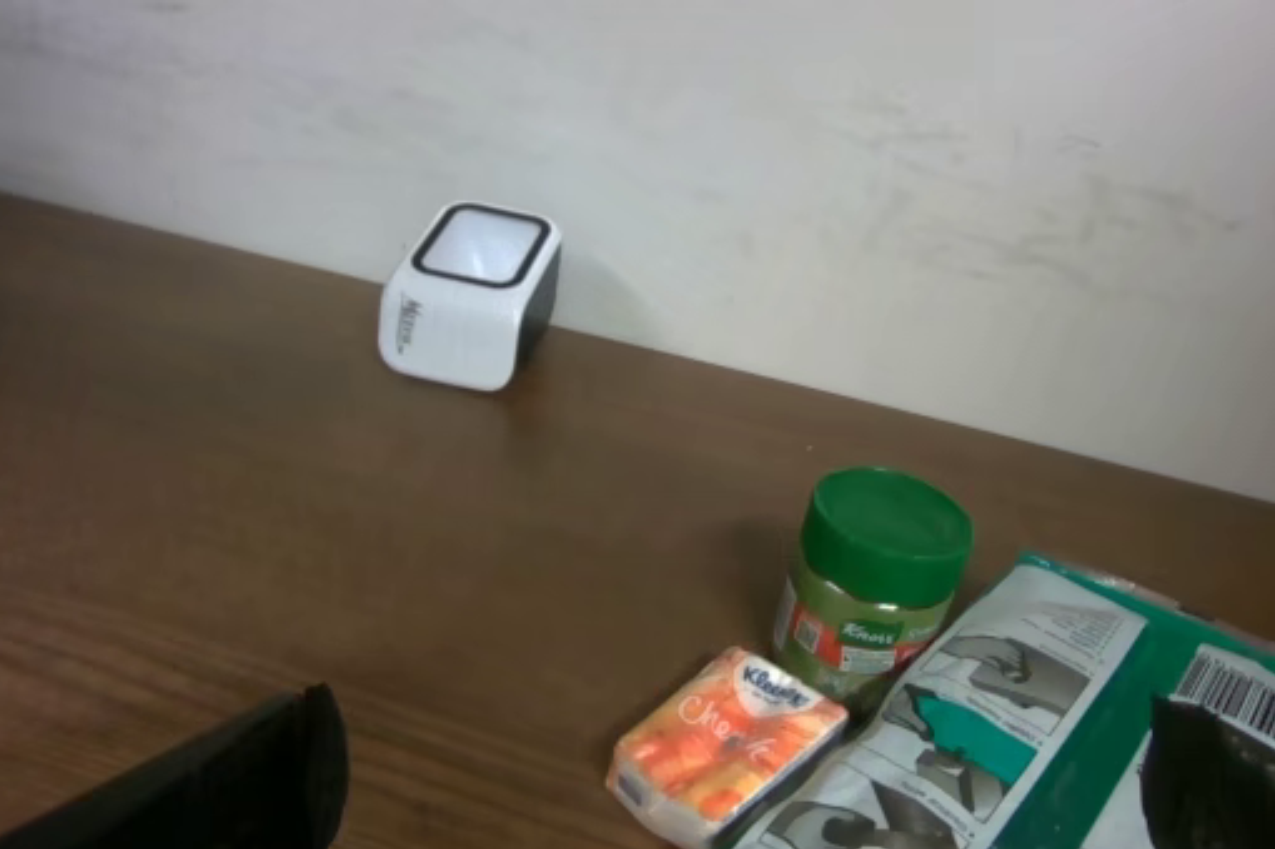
To get the green-lidded jar out of the picture by the longest sideways route, do I slide it left or right? -> left
To tow the green-lidded jar further from the centre of the photo, which side of it should the rope be tied to, right or left? -> right
Would a gripper entering from the right border of the photo reach the green packet at (x=970, y=802) sooner than one entering from the left border? -> yes
If one sentence says the green packet at (x=970, y=802) is not left of centre and another says the green packet at (x=970, y=802) is not right of centre, which sentence is wrong, the first or the second? -> the second
Using top-left origin pixel coordinates, which of the green packet at (x=970, y=802) or the green-lidded jar has the maximum vertical coordinate? -> the green packet
In a coordinate system for this image where y increases upward, would the green packet at (x=970, y=802) get a lower y value than the green-lidded jar? -> yes
